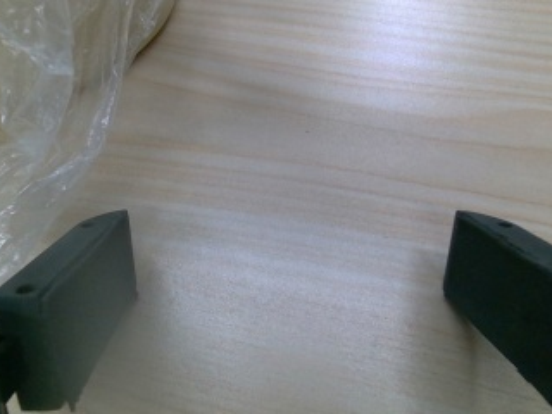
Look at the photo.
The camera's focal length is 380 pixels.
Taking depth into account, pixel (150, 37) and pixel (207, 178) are 7.7 cm apart.
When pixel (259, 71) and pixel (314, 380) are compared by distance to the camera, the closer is pixel (314, 380).
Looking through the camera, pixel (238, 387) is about 9.9 cm away.
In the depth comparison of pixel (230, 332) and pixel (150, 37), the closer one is pixel (230, 332).
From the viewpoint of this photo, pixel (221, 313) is 10.8 cm away.
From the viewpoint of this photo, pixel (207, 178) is 12.9 cm away.
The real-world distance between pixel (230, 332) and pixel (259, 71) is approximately 10.3 cm.
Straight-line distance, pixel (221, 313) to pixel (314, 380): 3.1 cm.
